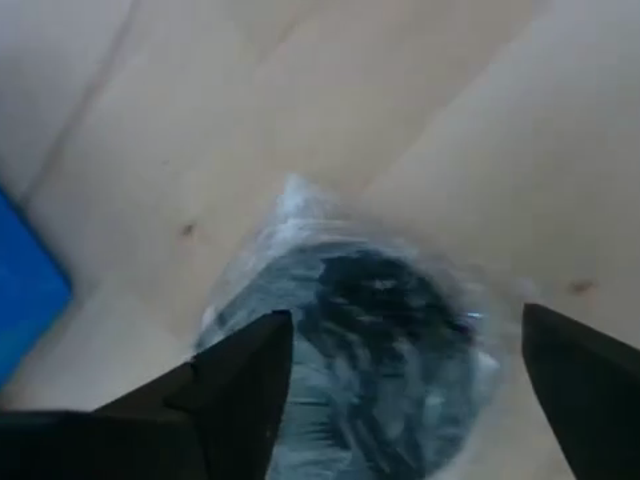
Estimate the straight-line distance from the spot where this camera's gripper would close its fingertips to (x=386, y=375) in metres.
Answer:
0.03

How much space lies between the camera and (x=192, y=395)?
6.5 centimetres

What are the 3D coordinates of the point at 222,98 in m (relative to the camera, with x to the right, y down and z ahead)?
(-0.032, -0.047, 0.147)

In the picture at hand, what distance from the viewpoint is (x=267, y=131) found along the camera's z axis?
143mm

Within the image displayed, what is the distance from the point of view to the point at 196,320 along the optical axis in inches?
6.88

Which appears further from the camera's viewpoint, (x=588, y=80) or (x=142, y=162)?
(x=142, y=162)

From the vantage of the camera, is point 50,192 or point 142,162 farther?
point 50,192

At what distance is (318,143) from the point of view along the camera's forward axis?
137 mm

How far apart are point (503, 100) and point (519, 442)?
10.5cm

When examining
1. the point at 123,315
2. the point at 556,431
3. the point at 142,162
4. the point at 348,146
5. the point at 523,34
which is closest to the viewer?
the point at 556,431

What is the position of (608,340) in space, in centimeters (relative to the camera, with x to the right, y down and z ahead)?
(5.6, 2.0, 7.8)

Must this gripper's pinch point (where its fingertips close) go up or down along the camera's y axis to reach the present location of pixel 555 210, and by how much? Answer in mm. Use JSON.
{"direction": "up", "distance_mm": 29}

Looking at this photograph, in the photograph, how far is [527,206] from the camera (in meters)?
0.11

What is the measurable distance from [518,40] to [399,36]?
0.104ft

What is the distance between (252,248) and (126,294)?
0.223ft

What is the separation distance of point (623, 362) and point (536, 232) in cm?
5.3

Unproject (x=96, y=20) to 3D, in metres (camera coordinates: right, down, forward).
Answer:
(-0.078, -0.078, 0.161)

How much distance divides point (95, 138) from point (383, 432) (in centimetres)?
15.2

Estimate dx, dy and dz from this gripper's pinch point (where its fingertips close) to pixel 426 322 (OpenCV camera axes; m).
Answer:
(0.010, 0.004, 0.019)

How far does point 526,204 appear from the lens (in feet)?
0.38

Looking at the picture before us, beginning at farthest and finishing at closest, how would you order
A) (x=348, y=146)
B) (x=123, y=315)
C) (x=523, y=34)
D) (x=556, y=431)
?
1. (x=123, y=315)
2. (x=348, y=146)
3. (x=523, y=34)
4. (x=556, y=431)

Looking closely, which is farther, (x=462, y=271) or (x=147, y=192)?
(x=147, y=192)

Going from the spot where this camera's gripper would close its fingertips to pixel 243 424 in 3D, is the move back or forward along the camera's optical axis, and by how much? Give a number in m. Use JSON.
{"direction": "back", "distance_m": 0.032}

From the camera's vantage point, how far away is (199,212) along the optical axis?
16.2 cm

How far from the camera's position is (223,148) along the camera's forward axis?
0.15 m

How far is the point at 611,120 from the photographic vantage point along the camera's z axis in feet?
0.33

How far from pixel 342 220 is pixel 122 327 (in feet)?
0.38
